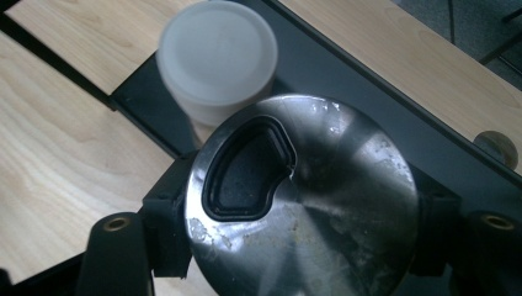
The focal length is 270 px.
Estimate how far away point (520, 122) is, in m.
0.31
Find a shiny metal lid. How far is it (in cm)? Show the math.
Pixel: (302, 210)
Endpoints: (187, 194), (416, 194)
Size in pixels = 416 - 187 = 229 px
Actual size ~ 5.9 cm
Depth = focal length * actual size / size in pixels = 270 * 5.9 / 229 = 7.0 cm
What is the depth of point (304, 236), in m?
0.07
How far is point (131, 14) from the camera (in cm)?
31.1
